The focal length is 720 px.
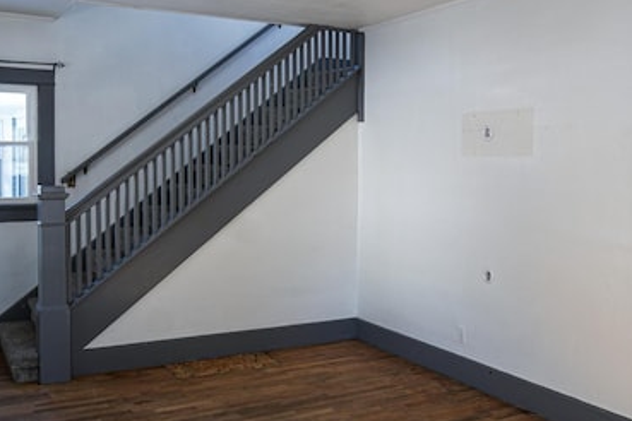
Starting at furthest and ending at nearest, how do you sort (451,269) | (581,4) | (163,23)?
(163,23), (451,269), (581,4)

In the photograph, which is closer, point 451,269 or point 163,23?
point 451,269

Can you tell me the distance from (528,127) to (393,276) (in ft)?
6.17

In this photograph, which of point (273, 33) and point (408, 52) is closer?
point (408, 52)

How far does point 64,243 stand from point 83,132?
153 centimetres

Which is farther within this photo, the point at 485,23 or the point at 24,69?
the point at 24,69

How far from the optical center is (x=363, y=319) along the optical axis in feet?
20.6

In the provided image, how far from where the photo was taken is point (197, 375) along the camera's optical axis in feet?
17.2

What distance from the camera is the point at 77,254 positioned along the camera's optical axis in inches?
204

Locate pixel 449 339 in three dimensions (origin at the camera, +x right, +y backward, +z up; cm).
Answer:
(96, -521, -93)

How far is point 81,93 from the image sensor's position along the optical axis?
619 cm

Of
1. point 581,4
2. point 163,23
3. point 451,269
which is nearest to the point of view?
point 581,4

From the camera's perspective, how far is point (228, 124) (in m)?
5.99

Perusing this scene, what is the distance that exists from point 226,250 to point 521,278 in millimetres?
2370

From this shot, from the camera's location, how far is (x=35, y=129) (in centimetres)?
603

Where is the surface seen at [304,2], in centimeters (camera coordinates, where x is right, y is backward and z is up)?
(-9, -509, 149)

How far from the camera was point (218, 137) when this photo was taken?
5837 millimetres

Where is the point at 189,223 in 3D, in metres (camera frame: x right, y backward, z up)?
(-0.98, -5.60, -0.10)

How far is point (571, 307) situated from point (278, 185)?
262cm

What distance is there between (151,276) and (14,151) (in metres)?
1.71

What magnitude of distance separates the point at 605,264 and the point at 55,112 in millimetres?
4488

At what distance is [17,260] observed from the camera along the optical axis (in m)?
6.08

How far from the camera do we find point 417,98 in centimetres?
550
